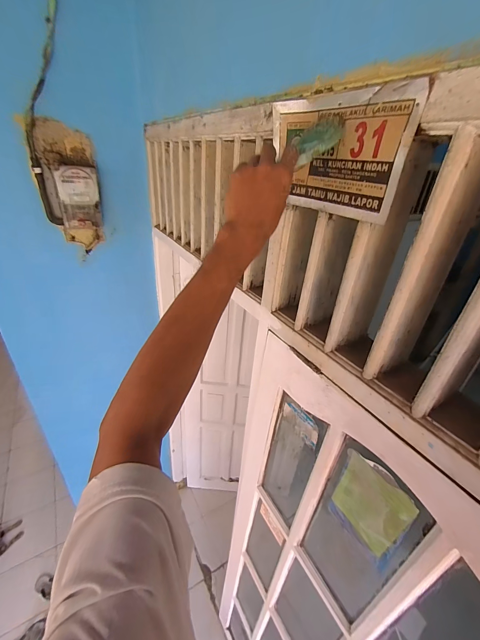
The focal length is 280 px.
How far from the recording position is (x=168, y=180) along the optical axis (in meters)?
0.96

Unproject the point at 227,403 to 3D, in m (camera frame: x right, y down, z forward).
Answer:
(-0.077, 0.531, 1.750)

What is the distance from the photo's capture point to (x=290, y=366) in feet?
1.83

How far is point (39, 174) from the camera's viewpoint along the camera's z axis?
3.037 feet

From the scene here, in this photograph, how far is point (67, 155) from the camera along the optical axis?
0.96m

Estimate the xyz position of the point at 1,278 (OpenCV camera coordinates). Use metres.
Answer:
(-0.881, -0.153, 1.022)

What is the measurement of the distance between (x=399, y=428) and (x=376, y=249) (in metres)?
0.25

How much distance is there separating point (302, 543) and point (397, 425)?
1.541ft

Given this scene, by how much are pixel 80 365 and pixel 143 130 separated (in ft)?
3.52

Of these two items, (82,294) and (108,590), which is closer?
(108,590)

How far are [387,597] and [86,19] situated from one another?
1.52 meters

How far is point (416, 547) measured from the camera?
0.39 m

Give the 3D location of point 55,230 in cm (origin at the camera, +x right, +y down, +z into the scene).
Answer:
(-74.3, -35.9, 111.2)

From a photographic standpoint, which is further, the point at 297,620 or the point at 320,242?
the point at 297,620

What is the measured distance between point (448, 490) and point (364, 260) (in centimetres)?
30.6

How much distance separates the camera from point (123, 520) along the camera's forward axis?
194 mm

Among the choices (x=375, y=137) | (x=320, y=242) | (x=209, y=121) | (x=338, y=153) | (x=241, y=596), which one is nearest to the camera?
(x=375, y=137)

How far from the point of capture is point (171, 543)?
21.3 centimetres

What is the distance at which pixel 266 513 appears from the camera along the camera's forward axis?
792 mm

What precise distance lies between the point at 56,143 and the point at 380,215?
1.08 metres

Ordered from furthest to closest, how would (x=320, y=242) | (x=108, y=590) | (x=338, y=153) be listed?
(x=320, y=242)
(x=338, y=153)
(x=108, y=590)

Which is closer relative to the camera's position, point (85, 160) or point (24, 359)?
point (85, 160)

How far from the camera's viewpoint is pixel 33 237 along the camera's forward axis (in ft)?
3.51
